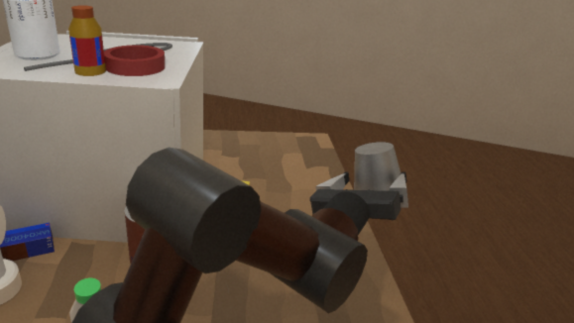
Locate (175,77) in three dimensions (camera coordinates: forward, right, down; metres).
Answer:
(0.677, -0.175, -0.130)

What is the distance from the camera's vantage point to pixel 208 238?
371mm

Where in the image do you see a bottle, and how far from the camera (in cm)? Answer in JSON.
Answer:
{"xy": [86, 43], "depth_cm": 62.8}

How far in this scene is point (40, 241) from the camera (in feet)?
2.282

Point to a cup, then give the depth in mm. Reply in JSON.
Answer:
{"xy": [375, 166], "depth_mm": 724}

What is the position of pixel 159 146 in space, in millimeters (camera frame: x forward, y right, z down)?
(674, -202, -24)

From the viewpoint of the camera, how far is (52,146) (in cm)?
66.6

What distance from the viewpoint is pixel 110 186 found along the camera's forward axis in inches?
27.78

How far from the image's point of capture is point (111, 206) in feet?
2.377

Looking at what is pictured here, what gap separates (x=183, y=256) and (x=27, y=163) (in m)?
0.459

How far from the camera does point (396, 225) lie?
2.230m

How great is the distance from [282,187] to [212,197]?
2.037 ft

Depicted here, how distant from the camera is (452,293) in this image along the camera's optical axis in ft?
6.067

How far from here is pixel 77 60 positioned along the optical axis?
2.100 feet
